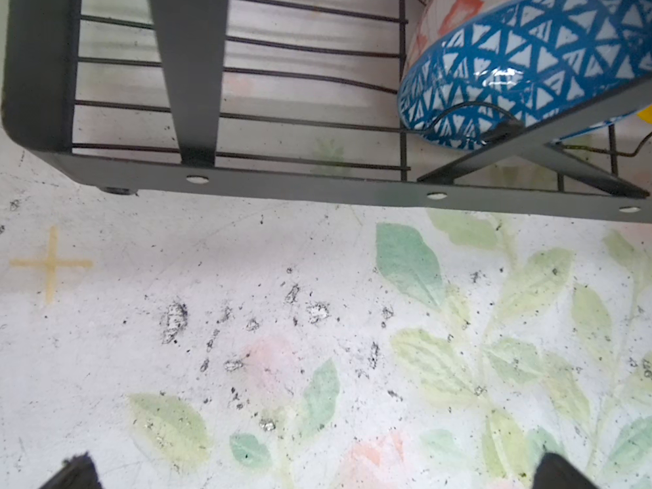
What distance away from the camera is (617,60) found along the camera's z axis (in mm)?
179

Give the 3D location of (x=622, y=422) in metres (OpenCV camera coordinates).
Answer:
(0.175, 0.098, 0.267)

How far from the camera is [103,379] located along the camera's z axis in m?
0.202

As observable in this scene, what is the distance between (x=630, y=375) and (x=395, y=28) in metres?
0.236

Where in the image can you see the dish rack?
[319, 186]

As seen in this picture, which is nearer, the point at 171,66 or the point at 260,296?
the point at 171,66

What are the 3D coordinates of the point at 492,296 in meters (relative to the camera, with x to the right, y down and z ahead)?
(0.093, 0.027, 0.251)

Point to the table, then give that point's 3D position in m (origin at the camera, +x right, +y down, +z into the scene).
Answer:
[113, 330], at (-0.098, 0.037, 0.204)

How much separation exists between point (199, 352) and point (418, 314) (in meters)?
0.114

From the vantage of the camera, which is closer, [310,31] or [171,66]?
[171,66]

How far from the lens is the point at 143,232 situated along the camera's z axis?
209mm

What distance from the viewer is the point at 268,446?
217 millimetres

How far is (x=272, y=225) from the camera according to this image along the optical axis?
0.734ft

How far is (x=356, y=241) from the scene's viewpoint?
0.233m

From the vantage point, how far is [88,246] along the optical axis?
203 millimetres

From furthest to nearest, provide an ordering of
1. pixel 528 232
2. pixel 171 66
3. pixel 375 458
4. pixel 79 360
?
pixel 528 232, pixel 375 458, pixel 79 360, pixel 171 66

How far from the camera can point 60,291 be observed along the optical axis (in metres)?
0.199

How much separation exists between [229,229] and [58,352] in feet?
0.299

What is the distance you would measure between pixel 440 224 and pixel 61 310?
192mm
